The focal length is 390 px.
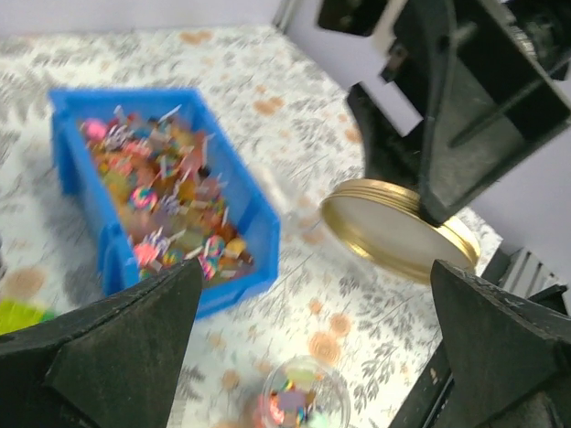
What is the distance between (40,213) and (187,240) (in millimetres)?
156

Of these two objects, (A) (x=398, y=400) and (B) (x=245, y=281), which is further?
(A) (x=398, y=400)

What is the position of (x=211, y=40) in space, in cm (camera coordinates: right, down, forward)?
(-14.0, -33.5, 77.6)

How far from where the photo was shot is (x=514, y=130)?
0.555 ft

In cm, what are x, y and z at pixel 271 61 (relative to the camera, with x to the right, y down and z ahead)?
(-2.8, -31.4, 81.8)

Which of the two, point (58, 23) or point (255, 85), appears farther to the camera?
point (255, 85)

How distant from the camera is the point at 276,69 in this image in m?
0.809

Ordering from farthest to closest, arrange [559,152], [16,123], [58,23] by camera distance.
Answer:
1. [559,152]
2. [58,23]
3. [16,123]

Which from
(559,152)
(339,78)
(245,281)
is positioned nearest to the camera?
(245,281)

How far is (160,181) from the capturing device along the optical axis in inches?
17.21

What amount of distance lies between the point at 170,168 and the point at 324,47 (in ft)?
1.963

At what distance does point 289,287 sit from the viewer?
489mm

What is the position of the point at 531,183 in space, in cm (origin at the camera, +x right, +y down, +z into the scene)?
(46.8, -5.9, 70.8)

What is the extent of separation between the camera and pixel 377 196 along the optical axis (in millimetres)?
171

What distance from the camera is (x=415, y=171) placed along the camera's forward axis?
0.260 meters

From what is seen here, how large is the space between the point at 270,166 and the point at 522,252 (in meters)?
0.535

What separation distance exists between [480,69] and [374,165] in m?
0.095

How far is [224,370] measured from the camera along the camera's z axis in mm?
398

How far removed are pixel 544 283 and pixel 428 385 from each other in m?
0.388

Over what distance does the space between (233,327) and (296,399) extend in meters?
0.105

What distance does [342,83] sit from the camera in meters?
0.899

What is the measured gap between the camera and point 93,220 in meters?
0.390

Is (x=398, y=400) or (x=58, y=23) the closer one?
(x=398, y=400)
